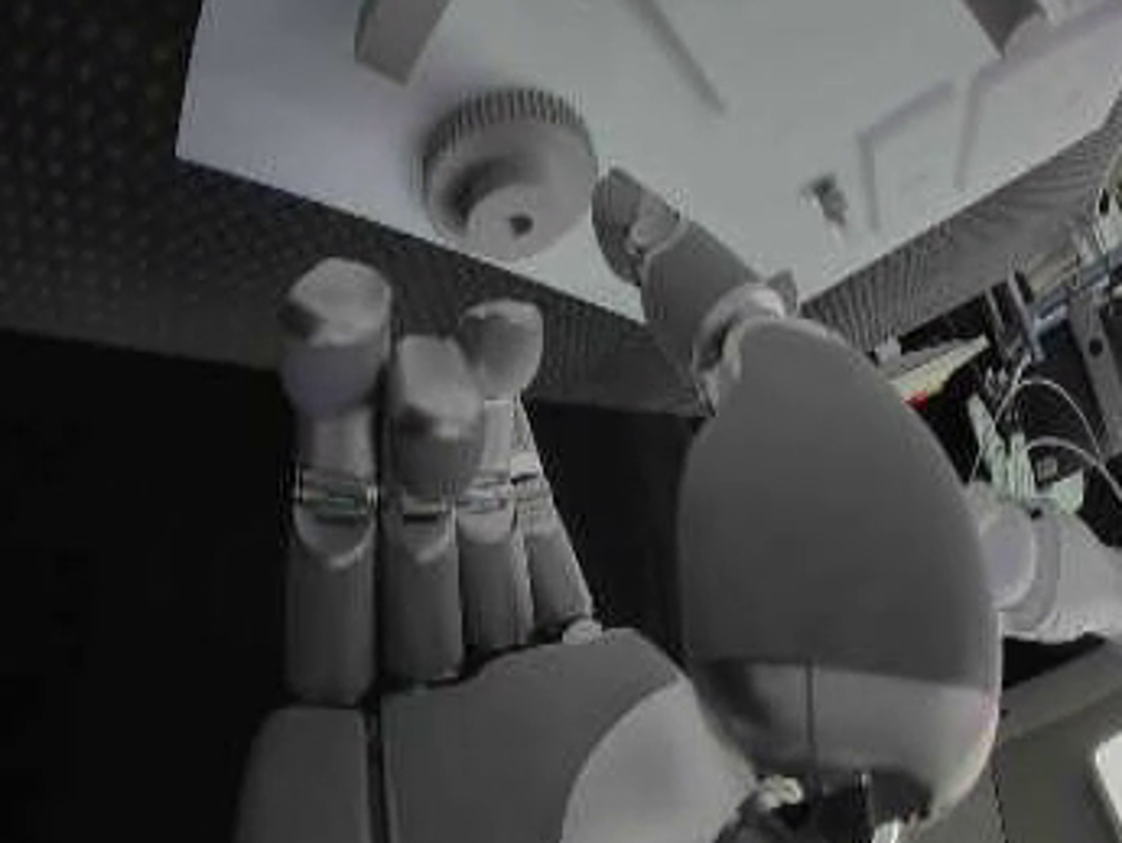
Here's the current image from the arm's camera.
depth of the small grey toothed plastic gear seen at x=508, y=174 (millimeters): 124
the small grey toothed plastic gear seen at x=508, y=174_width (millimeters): 54
